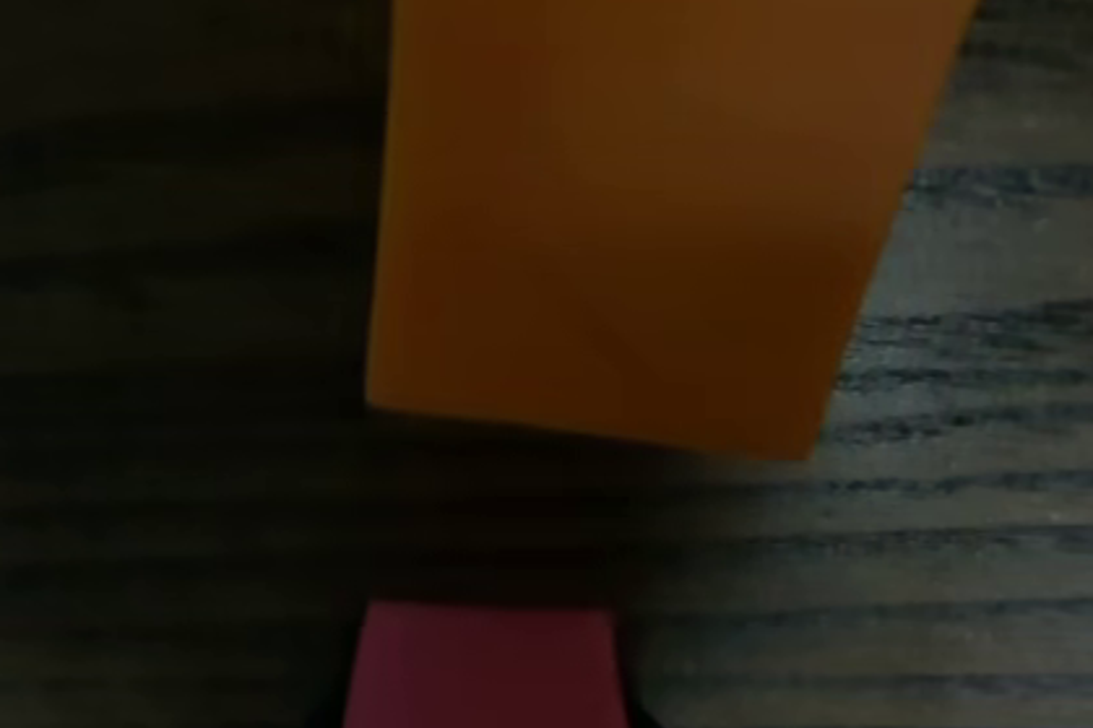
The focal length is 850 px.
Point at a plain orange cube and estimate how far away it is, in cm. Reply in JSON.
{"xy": [662, 113], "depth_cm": 3.9}
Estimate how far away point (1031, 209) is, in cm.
6.7
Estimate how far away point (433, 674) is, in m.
0.081
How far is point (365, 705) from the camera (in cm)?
7.7
